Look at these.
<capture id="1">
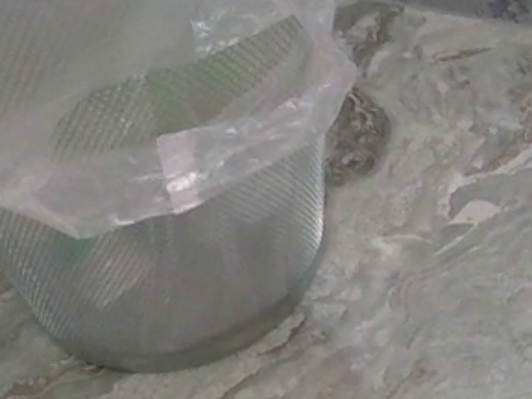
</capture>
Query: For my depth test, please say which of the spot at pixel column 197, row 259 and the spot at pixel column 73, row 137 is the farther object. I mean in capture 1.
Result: the spot at pixel column 197, row 259
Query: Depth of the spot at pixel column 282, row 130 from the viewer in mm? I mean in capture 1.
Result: 317 mm
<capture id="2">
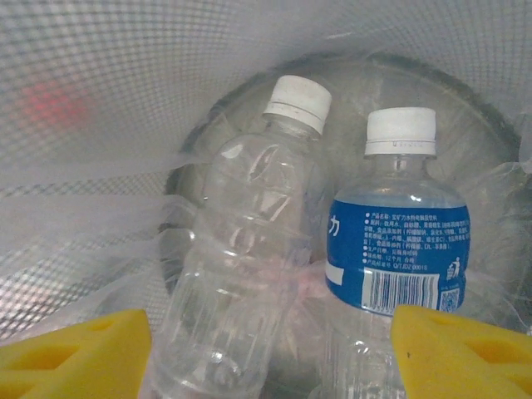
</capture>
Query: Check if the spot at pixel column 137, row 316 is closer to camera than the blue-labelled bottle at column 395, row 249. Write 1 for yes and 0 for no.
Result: 1
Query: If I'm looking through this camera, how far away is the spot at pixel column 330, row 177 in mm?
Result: 189 mm
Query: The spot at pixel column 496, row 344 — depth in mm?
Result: 70 mm
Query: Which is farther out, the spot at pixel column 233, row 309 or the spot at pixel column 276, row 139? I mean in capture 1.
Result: the spot at pixel column 233, row 309
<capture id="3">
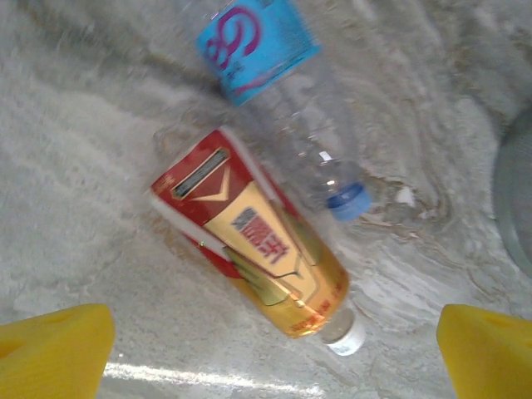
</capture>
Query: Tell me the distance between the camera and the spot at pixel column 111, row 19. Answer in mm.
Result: 228 mm
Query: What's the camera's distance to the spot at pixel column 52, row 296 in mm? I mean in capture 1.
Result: 389 mm
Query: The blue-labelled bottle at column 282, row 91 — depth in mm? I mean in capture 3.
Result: 203 mm
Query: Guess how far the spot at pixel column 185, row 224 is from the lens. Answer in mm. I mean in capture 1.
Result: 348 mm
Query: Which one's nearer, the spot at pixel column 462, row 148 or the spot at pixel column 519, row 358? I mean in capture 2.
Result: the spot at pixel column 519, row 358
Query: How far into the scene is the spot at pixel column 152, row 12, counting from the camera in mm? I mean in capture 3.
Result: 237 mm
